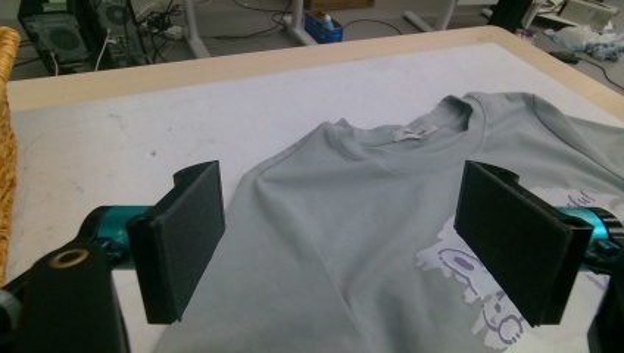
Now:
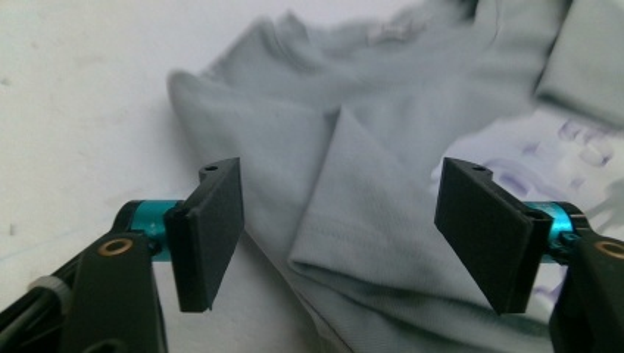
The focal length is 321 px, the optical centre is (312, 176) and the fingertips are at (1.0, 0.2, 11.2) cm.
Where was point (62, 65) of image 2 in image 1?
[188, 144]
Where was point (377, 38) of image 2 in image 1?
[400, 138]
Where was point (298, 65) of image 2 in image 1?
[346, 153]
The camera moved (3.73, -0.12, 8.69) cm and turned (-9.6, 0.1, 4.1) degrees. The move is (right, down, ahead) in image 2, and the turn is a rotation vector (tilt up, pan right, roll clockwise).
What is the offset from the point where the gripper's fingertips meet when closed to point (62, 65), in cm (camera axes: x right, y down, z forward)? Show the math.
Same point in image 1: (188, 144)
Lens distortion: small
With the camera's turn undone = (188, 144) rotated by (9.6, -0.1, -4.1) degrees = (180, 98)
Shift in x = 180 − 62 = 118 px
Pixels from centre = 180 − 312 = -132 px
Depth = (focal length × move right − pixels from centre × move ahead) / shift = (321 × 3.73 − (-132) × 8.69) / 118 = (1197.33 − (-1147.08)) / 118 = 2344.41 / 118 = 19.9 cm
Right of the camera ≈ -15.7 cm
Down from the camera ≈ -7.0 cm
Offset = (right, down, depth) − fingertips = (-15.7, -7.0, 19.9) − (1.0, 0.2, 11.2) = (-16.7, -7.2, 8.7) cm
Would the fingertips close on that exact spot? no
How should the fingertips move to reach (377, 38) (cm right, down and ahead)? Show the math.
Same point in image 1: (400, 138)
Lens distortion: small
With the camera's turn undone = (400, 138) rotated by (9.6, -0.1, -4.1) degrees = (398, 75)
Shift in y = 75 − 38 = 37 px
Pixels from centre = 75 − 176 = -101 px
Depth = (focal length × move down − pixels from centre × move ahead) / shift = (321 × (-0.12) − (-101) × 8.69) / 37 = (-38.52 − (-877.69)) / 37 = 839.17 / 37 = 22.7 cm
Right of the camera = (x − centre x) × depth / focal length = (377 − 312) × 22.7 / 321 = 4.6 cm
Down from the camera = (y − centre y) × depth / focal length = (38 − 176) × 22.7 / 321 = -9.8 cm
Offset = (right, down, depth) − fingertips = (4.6, -9.8, 22.7) − (1.0, 0.2, 11.2) = (3.6, -10.0, 11.5) cm
Would the fingertips close on that exact spot? no
